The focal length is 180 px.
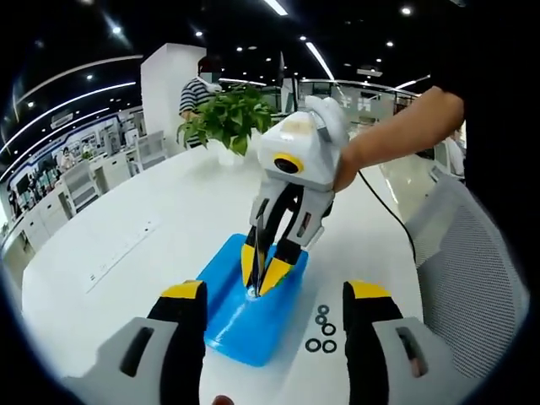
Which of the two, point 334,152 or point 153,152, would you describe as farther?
point 153,152

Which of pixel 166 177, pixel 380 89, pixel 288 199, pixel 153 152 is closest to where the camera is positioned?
pixel 288 199

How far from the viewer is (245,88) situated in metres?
0.587

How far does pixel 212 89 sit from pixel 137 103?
4.505 metres

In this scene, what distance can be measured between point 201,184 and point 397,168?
362.4cm

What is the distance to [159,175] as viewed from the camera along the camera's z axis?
71.2cm

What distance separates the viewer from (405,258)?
257 millimetres

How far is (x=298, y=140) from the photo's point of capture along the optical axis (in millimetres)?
131

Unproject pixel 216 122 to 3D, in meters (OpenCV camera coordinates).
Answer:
(-0.206, -0.290, 0.572)

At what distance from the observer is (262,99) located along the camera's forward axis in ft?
1.976

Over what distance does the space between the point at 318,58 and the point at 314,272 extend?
17.622 ft

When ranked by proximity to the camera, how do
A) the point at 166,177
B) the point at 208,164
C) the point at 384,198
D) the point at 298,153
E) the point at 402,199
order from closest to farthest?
the point at 298,153 → the point at 384,198 → the point at 166,177 → the point at 208,164 → the point at 402,199

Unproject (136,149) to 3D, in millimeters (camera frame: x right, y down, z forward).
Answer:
(-1836, -715, 1778)

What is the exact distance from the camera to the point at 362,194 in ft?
1.543

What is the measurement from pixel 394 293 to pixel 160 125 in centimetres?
354.8

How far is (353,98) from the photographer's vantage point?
4827mm

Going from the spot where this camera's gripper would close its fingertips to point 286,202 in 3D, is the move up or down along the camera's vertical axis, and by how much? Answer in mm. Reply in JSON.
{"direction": "up", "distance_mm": 60}

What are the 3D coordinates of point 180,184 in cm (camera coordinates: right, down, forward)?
(-34.9, -7.1, 59.8)

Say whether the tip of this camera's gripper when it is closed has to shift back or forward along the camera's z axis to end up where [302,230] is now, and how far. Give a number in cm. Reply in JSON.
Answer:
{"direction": "forward", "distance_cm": 6.0}

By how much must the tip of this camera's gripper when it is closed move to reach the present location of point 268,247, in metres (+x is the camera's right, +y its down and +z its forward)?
(-0.009, -0.008, 0.084)

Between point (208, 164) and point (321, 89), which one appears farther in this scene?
point (321, 89)

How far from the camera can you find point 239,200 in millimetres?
472

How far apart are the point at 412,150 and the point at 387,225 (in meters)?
0.210

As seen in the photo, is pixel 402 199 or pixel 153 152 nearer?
pixel 402 199

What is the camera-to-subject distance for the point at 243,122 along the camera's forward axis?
0.578 m

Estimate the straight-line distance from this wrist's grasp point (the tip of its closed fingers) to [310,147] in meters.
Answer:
0.105
